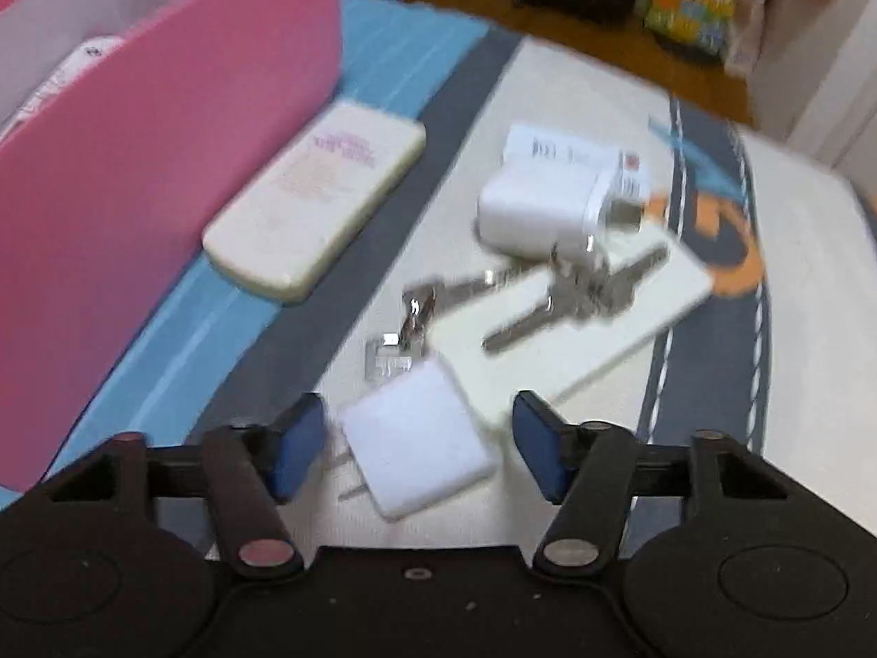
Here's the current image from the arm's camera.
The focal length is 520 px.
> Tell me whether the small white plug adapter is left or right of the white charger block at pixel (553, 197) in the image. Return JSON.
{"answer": "left"}
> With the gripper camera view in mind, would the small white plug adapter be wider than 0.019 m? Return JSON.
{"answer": true}
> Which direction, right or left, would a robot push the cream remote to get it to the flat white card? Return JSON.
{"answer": "right"}
